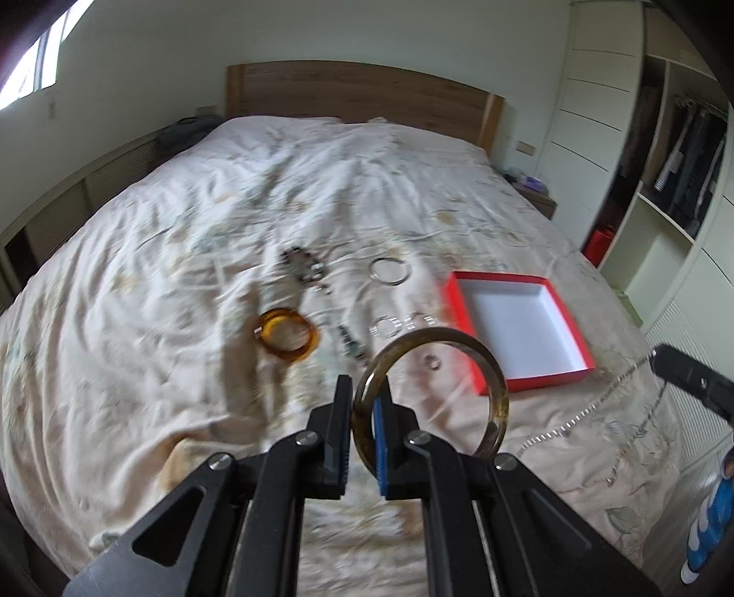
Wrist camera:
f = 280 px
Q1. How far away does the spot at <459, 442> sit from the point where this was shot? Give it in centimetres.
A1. About 28.1cm.

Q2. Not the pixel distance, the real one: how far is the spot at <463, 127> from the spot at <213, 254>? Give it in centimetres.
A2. Best guess: 187.1cm.

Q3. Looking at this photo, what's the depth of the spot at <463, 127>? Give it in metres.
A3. That's 1.558m.

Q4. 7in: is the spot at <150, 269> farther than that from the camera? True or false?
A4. true

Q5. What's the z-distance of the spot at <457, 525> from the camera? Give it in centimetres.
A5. Looks like 4.6cm.

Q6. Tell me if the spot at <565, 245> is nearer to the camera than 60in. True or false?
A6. true

